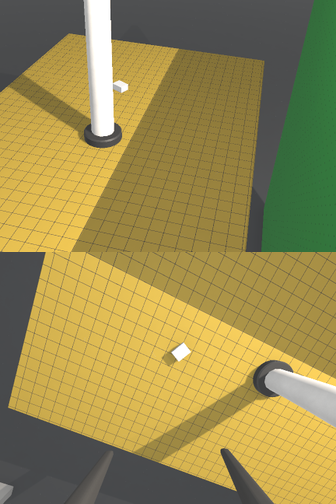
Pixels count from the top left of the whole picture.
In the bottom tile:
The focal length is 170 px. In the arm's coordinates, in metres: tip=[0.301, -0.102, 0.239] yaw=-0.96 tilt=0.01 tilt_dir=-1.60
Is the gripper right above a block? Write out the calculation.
Block: pixel (180, 352)
Where the gripper would land: (165, 374)
Error right in the picture ≈ 0.035 m
Error up in the picture ≈ 0.056 m
Picture right, in the arm's axes = (cos(yaw), sin(yaw)) = (cos(-0.96), sin(-0.96)) = (0.574, -0.819)
Picture up, in the arm's axes = (-sin(yaw), cos(yaw)) = (0.819, 0.574)
Move = error right · picture right + error up · picture up = 0.035 · (0.574, -0.819) + 0.056 · (0.819, 0.574) = (0.066, 0.003) m
Target = tip + move = (0.301, -0.102) + (0.066, 0.003) = (0.367, -0.099) m
Distance to move = √(0.066² + 0.003²) = 0.066 m
Lined up (within 0.02 m)? 0.066 ≥ 0.02, so no
